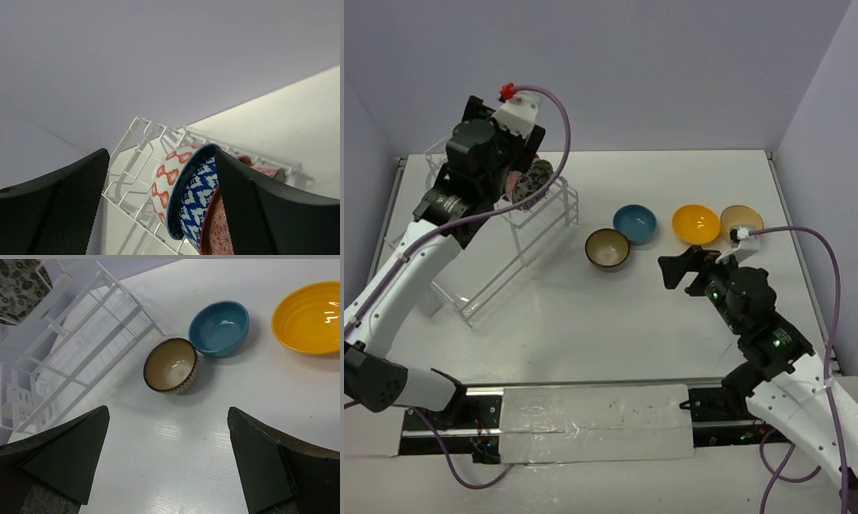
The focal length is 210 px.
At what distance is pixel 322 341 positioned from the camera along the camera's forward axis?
31.8 cm

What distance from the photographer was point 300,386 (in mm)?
322

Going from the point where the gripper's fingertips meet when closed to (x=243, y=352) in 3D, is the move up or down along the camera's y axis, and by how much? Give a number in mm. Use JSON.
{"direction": "up", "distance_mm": 81}

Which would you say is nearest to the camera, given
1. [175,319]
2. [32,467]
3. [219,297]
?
[32,467]

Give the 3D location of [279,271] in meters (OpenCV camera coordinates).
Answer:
(0.219, -0.235, 0.428)

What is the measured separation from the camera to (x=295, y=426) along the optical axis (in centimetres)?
30.4

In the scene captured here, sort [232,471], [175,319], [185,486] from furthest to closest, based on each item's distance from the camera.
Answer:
[175,319] → [185,486] → [232,471]

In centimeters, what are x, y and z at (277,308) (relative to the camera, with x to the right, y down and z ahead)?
(16.8, -12.6, 33.8)

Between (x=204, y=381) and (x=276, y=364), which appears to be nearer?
(x=276, y=364)

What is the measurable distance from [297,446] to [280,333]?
0.993 feet

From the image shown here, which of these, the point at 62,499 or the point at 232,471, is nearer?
the point at 62,499

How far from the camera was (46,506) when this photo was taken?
8.2 cm

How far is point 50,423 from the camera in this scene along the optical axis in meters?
0.572

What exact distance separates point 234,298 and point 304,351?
0.223m

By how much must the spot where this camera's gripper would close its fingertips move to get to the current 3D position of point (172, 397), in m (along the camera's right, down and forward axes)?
(0.002, 0.006, 0.279)

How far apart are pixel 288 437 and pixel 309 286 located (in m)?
0.339

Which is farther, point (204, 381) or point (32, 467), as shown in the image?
point (204, 381)

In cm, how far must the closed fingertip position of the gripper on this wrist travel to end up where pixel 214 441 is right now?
22.8

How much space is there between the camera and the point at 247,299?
43.8cm

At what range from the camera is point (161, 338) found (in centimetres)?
51.3

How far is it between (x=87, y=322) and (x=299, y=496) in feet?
2.579

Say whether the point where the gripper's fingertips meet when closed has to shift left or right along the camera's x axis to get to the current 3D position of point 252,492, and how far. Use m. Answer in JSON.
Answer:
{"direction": "right", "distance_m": 0.043}

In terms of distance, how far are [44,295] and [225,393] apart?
34.4 centimetres

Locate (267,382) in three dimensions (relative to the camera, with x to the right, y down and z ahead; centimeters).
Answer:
(15.7, -0.5, 34.9)

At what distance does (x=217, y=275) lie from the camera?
0.512m

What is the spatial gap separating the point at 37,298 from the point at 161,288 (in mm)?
353

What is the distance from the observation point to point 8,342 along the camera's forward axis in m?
0.332
